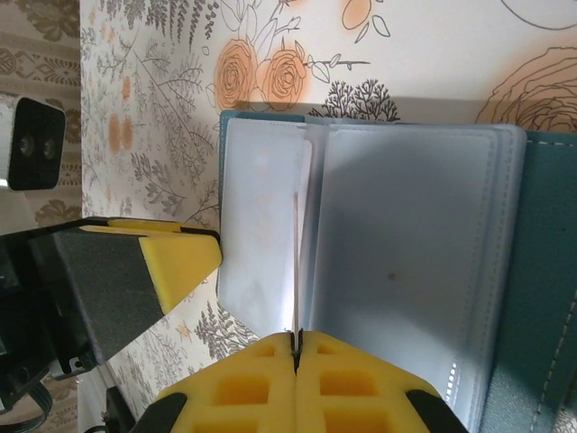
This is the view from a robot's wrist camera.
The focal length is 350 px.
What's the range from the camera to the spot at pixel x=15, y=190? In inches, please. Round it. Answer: It's 6 in away.
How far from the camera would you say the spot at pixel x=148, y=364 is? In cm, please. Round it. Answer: Its depth is about 31 cm.
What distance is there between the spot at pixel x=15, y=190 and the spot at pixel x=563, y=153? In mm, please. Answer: About 200 mm apart.
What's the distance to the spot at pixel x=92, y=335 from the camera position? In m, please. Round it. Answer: It's roughly 0.15 m from the lens.
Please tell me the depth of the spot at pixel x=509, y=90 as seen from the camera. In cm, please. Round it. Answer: Close to 9 cm.
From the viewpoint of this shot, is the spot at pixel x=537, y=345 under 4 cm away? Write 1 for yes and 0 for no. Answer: 0
